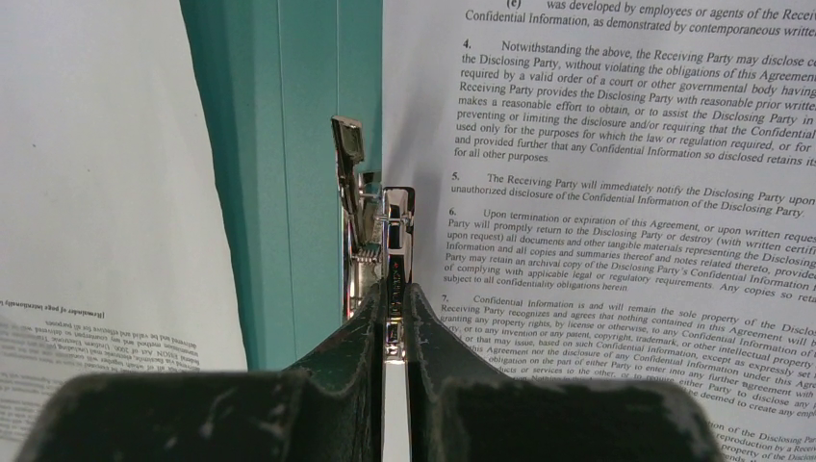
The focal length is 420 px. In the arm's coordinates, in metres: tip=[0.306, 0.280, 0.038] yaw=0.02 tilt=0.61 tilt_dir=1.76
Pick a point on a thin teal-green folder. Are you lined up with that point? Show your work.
Thin teal-green folder: pixel (287, 55)
Spot straight below the gripper: (403, 272)
Gap right in the picture ≈ -0.040 m
Gap up in the picture ≈ 0.081 m
Picture right, in the arm's axes = (cos(yaw), sin(yaw)) = (cos(0.02), sin(0.02)) = (1.000, 0.020)
Picture up, in the arm's axes = (-sin(yaw), cos(yaw)) = (-0.020, 1.000)
Move = gap right × picture right + gap up × picture up = -0.040 × (1.000, 0.020) + 0.081 × (-0.020, 1.000) = (-0.042, 0.080) m
Target = tip + move = (0.306, 0.280) + (-0.042, 0.080) = (0.264, 0.360) m
Length of the move = √((-0.042)² + 0.080²) = 0.090 m
Lined up (within 0.02 m)? 0.090 ≥ 0.02, so no
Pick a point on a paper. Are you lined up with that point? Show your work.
Paper: pixel (117, 286)
Spot straight below the gripper: (403, 272)
Gap right in the picture ≈ -0.129 m
Gap up in the picture ≈ -0.013 m
Picture right, in the arm's axes = (cos(yaw), sin(yaw)) = (cos(0.02), sin(0.02)) = (1.000, 0.020)
Picture up, in the arm's axes = (-sin(yaw), cos(yaw)) = (-0.020, 1.000)
Move = gap right × picture right + gap up × picture up = -0.129 × (1.000, 0.020) + (-0.013) × (-0.020, 1.000) = (-0.129, -0.016) m
Target = tip + move = (0.306, 0.280) + (-0.129, -0.016) = (0.177, 0.264) m
Length of the move = √((-0.129)² + (-0.016)²) = 0.130 m
Lined up (within 0.02 m)? 0.130 ≥ 0.02, so no
